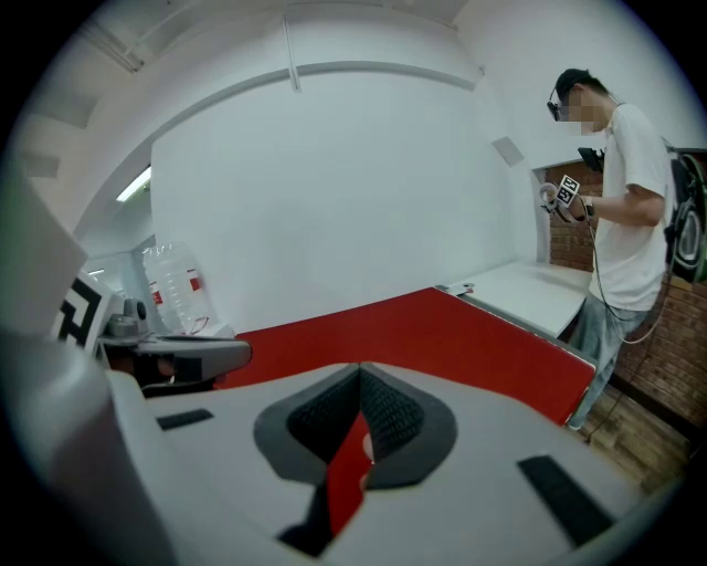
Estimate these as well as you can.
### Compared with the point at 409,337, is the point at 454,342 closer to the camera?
Yes

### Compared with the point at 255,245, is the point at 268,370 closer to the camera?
Yes

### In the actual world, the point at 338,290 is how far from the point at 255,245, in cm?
47.0

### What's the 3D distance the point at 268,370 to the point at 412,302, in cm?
69.0

